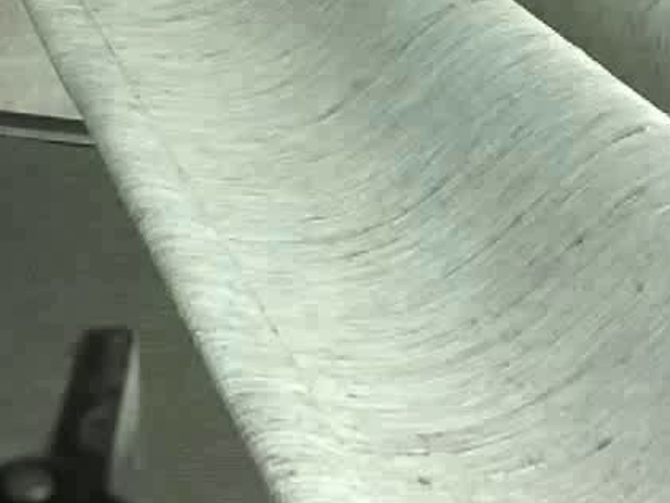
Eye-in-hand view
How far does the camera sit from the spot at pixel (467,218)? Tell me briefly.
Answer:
In camera coordinates, the spot at pixel (467,218) has a depth of 469 mm.
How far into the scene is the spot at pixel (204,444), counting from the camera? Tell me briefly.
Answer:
The spot at pixel (204,444) has a depth from the camera of 1962 mm.
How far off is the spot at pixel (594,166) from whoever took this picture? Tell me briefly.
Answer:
The estimated depth of the spot at pixel (594,166) from the camera is 453 mm.
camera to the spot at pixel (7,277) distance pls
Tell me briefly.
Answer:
The spot at pixel (7,277) has a depth from the camera of 1625 mm.
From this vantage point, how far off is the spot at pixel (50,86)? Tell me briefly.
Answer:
From the viewpoint of this photo, the spot at pixel (50,86) is 1527 mm away.
